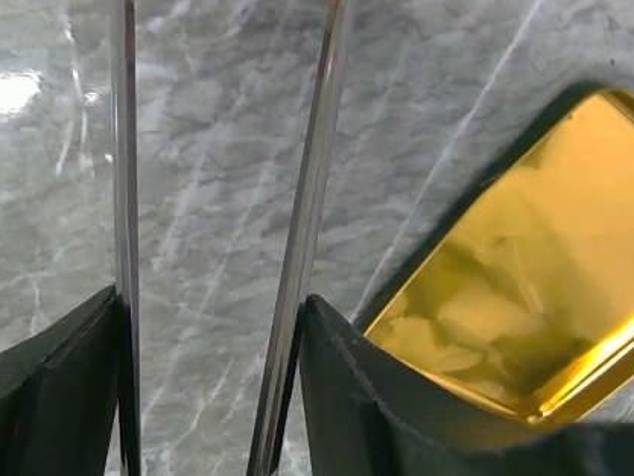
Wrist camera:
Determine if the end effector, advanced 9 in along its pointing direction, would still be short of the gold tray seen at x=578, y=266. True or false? false
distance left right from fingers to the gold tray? 7.3 in right
